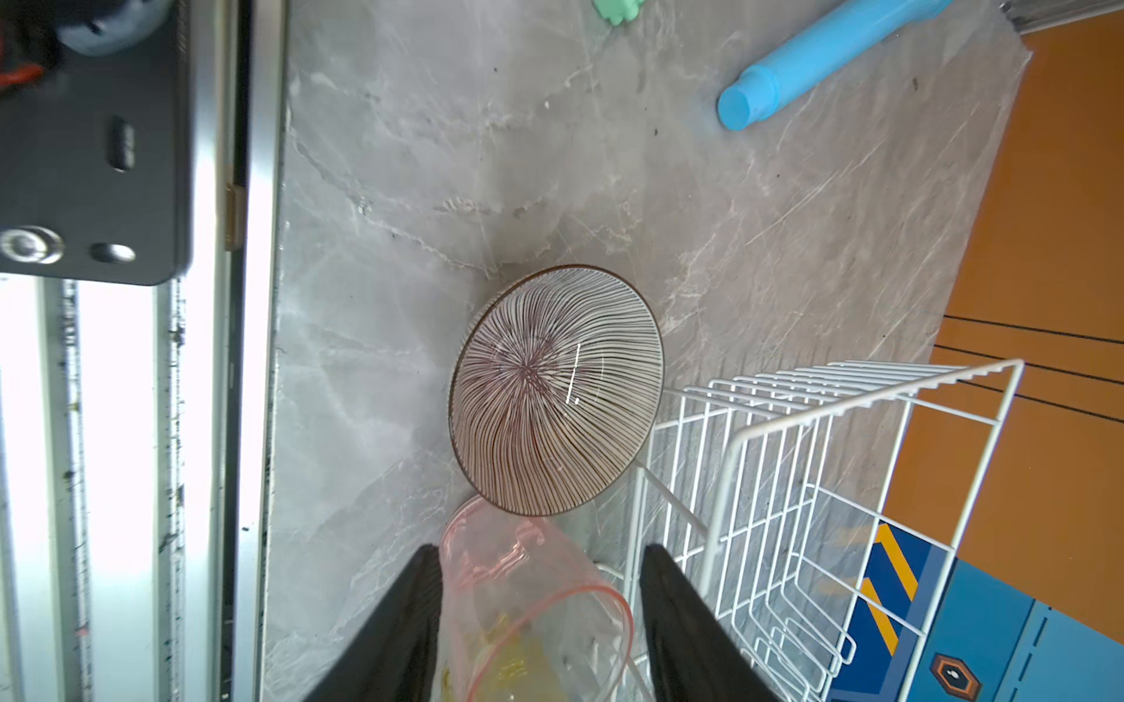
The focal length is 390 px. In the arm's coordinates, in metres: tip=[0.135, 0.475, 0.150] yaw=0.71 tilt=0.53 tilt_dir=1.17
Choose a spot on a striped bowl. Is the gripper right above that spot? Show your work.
Striped bowl: pixel (557, 389)
Spot straight below the gripper: (448, 416)
Offset right in the image ≈ 0.072 m
Offset up in the image ≈ -0.012 m, after correcting for the viewing angle (in raw pixels, the point is above the landing spot)
Image right, in the arm's axes = (cos(yaw), sin(yaw)) = (cos(0.71), sin(0.71)) = (0.758, 0.652)
Image up, in the arm's axes = (-sin(yaw), cos(yaw)) = (-0.652, 0.758)
Move = offset right * image right + offset up * image up = 0.072 * (0.758, 0.652) + (-0.012) * (-0.652, 0.758) = (0.062, 0.038) m
Goal = tip + move = (0.135, 0.475) + (0.062, 0.038) = (0.197, 0.513) m
Distance to move = sqrt(0.062^2 + 0.038^2) = 0.073 m
Lined up (within 0.02 m)? 0.073 >= 0.02, so no
